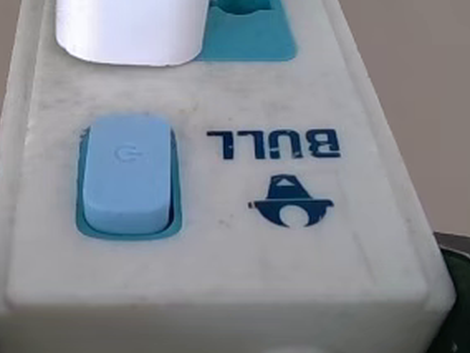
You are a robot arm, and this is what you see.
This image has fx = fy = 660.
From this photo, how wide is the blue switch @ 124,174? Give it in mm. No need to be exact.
12 mm
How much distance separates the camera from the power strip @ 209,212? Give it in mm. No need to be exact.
81 mm
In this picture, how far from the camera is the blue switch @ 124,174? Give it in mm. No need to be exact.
81 mm
